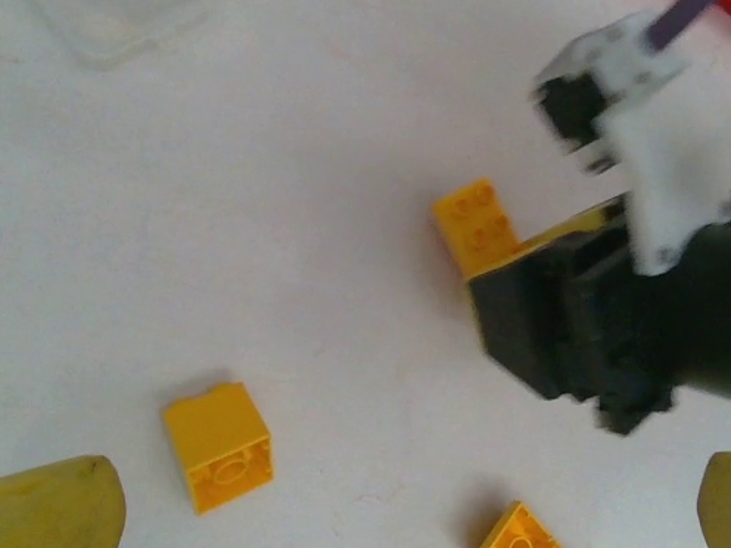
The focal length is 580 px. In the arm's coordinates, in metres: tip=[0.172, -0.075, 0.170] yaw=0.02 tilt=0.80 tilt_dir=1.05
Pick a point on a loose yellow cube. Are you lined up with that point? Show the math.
Loose yellow cube: at (218, 448)
Where the gripper would land if it went straight down: (240, 436)
Error right in the picture ≈ -0.007 m
Error up in the picture ≈ -0.004 m
Picture right, in the arm's axes = (cos(yaw), sin(yaw)) = (cos(0.02), sin(0.02)) = (1.000, 0.020)
Picture up, in the arm's axes = (-sin(yaw), cos(yaw)) = (-0.020, 1.000)
Move = error right × picture right + error up × picture up = -0.007 × (1.000, 0.020) + (-0.004) × (-0.020, 1.000) = (-0.007, -0.004) m
Target = tip + move = (0.172, -0.075) + (-0.007, -0.004) = (0.165, -0.079) m
Distance to move = √((-0.007)² + (-0.004)²) = 0.008 m
Lined up (within 0.02 m)? 0.008 < 0.02, so yes
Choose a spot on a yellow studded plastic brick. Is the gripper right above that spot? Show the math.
Yellow studded plastic brick: at (472, 224)
Where the gripper would land if it went straight down: (240, 436)
Error right in the picture ≈ 0.106 m
Error up in the picture ≈ 0.094 m
Picture right, in the arm's axes = (cos(yaw), sin(yaw)) = (cos(0.02), sin(0.02)) = (1.000, 0.020)
Picture up, in the arm's axes = (-sin(yaw), cos(yaw)) = (-0.020, 1.000)
Move = error right × picture right + error up × picture up = 0.106 × (1.000, 0.020) + 0.094 × (-0.020, 1.000) = (0.104, 0.096) m
Target = tip + move = (0.172, -0.075) + (0.104, 0.096) = (0.276, 0.021) m
Distance to move = √(0.104² + 0.096²) = 0.142 m
Lined up (within 0.02 m)? 0.142 ≥ 0.02, so no
